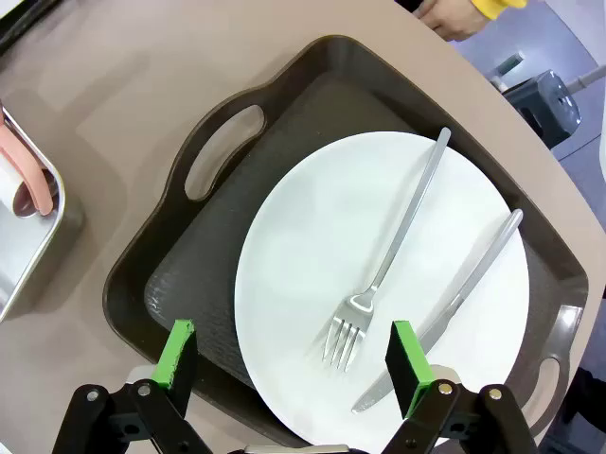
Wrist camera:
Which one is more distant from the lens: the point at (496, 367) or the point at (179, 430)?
The point at (496, 367)
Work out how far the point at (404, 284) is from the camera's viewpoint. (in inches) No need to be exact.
10 in
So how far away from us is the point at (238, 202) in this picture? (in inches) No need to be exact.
10 in
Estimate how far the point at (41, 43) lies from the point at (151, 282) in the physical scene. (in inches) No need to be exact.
10 in
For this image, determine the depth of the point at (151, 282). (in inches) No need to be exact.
9 in
